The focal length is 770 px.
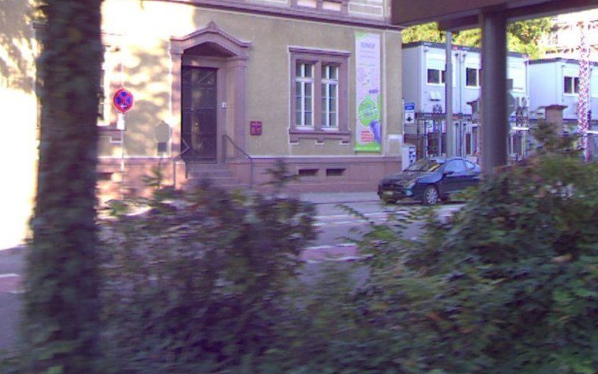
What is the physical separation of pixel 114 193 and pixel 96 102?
1.01 metres

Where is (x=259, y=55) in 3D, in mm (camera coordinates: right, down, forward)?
(-1294, -4068, 24540)

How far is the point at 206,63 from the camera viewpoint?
79.5 ft

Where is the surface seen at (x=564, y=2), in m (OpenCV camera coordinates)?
(1.69, -1.15, 5.10)

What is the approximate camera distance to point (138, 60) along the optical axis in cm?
2171

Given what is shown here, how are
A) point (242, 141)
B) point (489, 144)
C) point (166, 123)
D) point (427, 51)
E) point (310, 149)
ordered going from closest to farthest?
point (489, 144), point (166, 123), point (242, 141), point (310, 149), point (427, 51)

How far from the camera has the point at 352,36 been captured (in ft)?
88.8

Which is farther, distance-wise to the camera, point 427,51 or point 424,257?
point 427,51

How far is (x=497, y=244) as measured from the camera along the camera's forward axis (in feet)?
15.4

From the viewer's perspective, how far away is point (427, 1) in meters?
5.19

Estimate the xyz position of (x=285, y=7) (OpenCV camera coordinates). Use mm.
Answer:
(-475, -5640, 24815)

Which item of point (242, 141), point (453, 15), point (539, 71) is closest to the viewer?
point (453, 15)

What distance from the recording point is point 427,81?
3214 cm

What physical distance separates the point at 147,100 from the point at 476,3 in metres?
17.9

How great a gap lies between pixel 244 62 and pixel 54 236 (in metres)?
12.8

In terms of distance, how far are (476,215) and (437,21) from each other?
166cm

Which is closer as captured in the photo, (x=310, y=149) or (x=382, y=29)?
(x=310, y=149)

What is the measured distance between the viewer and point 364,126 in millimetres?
27582

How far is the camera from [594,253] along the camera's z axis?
4960mm

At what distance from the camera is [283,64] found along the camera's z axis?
25167 millimetres

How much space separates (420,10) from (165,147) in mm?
17802

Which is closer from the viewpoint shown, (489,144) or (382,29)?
(489,144)

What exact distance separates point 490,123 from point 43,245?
799cm
